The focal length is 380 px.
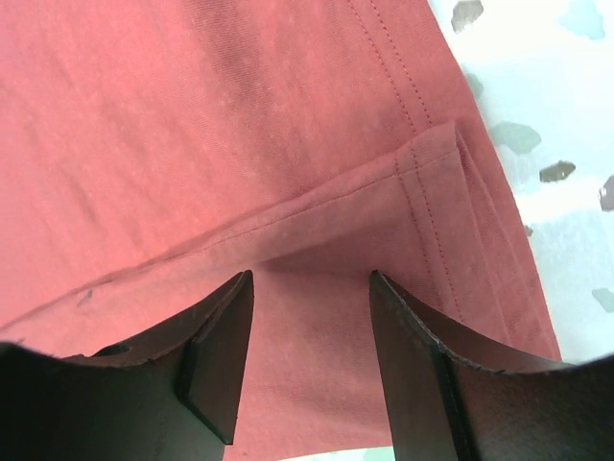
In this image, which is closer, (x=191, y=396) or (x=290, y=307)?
(x=191, y=396)

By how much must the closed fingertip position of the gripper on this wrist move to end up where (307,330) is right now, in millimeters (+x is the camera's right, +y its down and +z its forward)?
(-2, 23, 16)

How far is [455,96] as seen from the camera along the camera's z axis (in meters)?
0.124

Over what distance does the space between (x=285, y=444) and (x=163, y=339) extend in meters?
0.137

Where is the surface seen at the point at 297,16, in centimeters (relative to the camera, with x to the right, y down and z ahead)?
(-0.6, -7.5, 12.9)

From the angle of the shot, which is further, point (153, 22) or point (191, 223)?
point (191, 223)

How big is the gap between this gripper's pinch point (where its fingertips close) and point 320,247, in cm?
1.4

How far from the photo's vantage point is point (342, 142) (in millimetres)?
140

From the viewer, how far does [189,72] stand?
0.147 metres

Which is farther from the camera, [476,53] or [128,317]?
[128,317]

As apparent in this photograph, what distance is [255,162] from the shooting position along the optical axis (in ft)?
0.500

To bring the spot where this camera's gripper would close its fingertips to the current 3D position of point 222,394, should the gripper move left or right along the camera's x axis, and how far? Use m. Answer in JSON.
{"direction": "left", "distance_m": 0.023}

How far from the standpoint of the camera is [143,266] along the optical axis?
0.607 feet

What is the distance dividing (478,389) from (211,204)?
135 mm

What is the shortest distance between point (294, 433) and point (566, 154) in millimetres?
167

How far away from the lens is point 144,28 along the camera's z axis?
0.479ft

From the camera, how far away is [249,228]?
158mm

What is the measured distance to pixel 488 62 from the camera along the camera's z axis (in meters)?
0.118

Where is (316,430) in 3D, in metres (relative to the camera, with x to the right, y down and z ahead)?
(0.001, 0.093, 0.181)

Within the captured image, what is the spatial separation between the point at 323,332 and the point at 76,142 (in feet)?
0.470

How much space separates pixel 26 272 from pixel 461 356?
234 millimetres

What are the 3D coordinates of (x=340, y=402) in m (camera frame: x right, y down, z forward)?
(0.011, 0.075, 0.170)

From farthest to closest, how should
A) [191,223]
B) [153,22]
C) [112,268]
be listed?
1. [112,268]
2. [191,223]
3. [153,22]

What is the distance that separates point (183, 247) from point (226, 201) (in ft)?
0.110

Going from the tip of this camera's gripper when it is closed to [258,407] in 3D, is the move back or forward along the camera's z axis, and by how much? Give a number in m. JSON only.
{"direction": "forward", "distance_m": 0.037}

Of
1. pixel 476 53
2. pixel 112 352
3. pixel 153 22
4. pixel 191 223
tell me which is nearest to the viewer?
pixel 112 352

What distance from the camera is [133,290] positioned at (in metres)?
0.188
